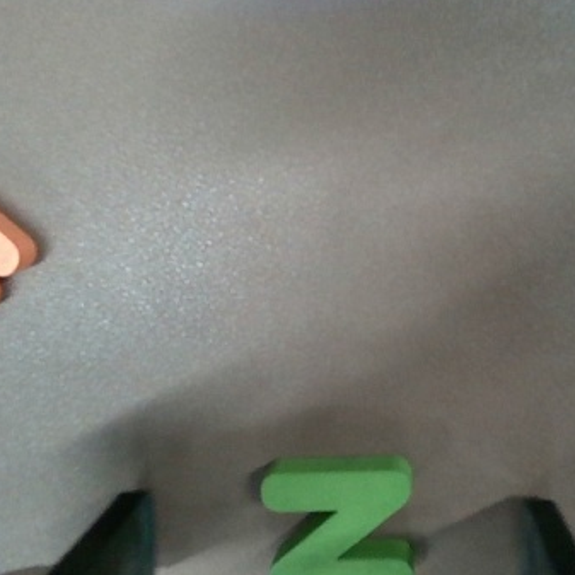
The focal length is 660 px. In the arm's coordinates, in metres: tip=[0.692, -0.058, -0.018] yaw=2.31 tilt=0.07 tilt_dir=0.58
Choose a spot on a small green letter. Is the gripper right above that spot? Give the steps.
Small green letter: at (348, 497)
Spot straight below the gripper: (337, 533)
Error right in the image ~ 0.005 m
Error up in the image ~ 0.020 m
Image right, in the arm's axes = (cos(yaw), sin(yaw)) = (cos(2.31), sin(2.31)) = (-0.674, 0.739)
Image up, in the arm's axes = (-sin(yaw), cos(yaw)) = (-0.739, -0.674)
Move = error right * image right + error up * image up = 0.005 * (-0.674, 0.739) + 0.020 * (-0.739, -0.674) = (-0.018, -0.010) m
Goal = tip + move = (0.692, -0.058) + (-0.018, -0.010) = (0.674, -0.068) m
Length of the move = sqrt((-0.018)**2 + (-0.010)**2) = 0.021 m
Lined up (within 0.02 m)? 0.021 >= 0.02, so no
